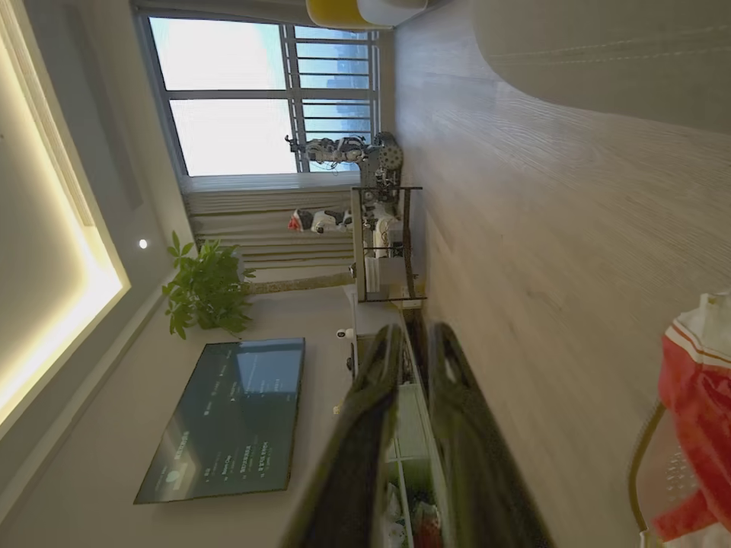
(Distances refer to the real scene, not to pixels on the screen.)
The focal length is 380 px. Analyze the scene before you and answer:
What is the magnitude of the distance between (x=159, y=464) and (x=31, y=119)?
2536 millimetres

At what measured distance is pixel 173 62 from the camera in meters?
3.484

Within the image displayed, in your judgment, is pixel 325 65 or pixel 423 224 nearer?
pixel 423 224

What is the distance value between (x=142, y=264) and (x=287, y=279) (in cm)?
150.5

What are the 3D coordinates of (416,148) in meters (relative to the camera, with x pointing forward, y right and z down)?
(2.560, 0.347, -0.852)

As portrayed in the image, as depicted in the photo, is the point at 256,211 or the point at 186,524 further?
the point at 256,211

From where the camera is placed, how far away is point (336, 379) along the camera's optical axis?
266.8 cm

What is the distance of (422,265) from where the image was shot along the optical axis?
261.2cm

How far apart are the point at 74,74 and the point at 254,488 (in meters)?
3.240

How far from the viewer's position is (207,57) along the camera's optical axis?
346.8 centimetres

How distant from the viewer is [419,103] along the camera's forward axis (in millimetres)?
2336

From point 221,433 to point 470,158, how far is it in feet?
7.239

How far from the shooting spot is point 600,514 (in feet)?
2.465

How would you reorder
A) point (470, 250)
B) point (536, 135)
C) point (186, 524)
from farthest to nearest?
point (186, 524)
point (470, 250)
point (536, 135)

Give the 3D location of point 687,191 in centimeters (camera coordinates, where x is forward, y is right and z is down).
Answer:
(48.1, 45.4, -11.7)

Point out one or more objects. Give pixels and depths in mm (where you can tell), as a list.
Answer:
- shelf [381, 243]
- television [229, 419]: 2552 mm
- plant [202, 290]: 3524 mm

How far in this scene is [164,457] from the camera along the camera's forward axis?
243.1 cm

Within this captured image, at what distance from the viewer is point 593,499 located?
0.770 meters
